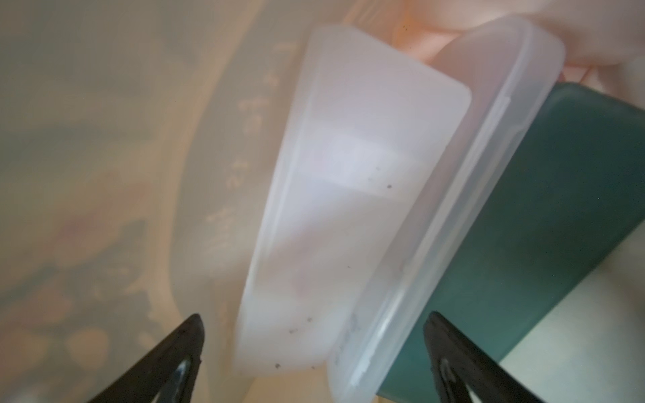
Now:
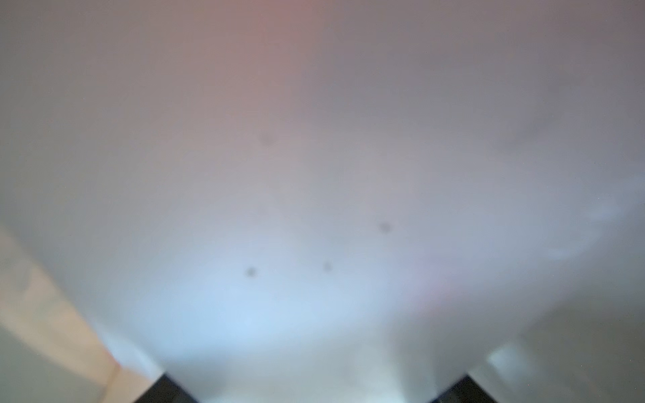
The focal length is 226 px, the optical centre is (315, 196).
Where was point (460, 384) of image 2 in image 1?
moved
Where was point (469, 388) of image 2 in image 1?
moved
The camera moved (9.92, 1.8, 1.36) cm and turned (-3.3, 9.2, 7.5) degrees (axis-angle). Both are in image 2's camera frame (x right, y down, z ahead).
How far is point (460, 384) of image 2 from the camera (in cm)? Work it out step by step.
Match in image 1: it moved, so can't triangulate
Estimated depth ~ 5.8 cm
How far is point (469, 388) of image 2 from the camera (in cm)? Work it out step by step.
Match in image 1: it moved, so can't triangulate
Estimated depth ~ 5.6 cm
